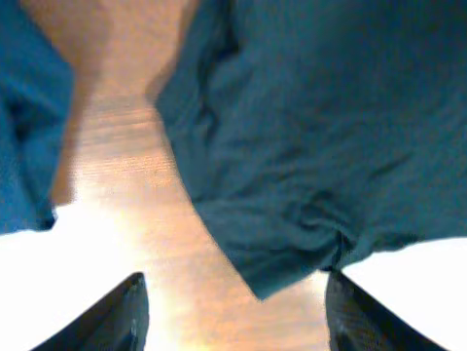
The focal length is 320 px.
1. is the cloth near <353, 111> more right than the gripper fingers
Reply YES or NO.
YES
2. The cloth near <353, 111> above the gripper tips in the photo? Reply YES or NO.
YES
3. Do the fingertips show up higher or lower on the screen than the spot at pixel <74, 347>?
higher
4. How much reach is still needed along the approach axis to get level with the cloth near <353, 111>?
18.4cm
